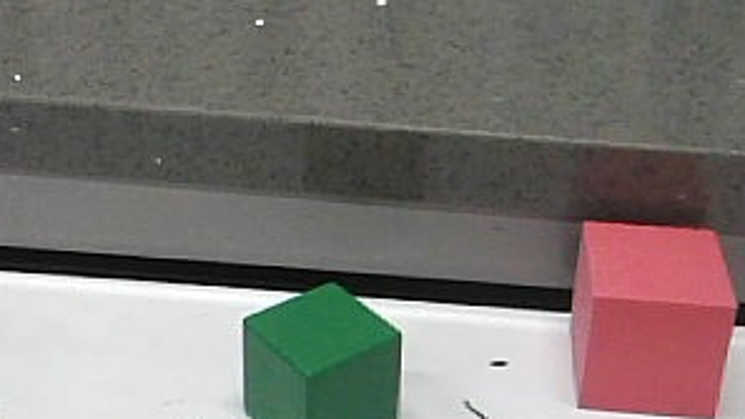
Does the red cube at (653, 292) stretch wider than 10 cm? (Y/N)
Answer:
N
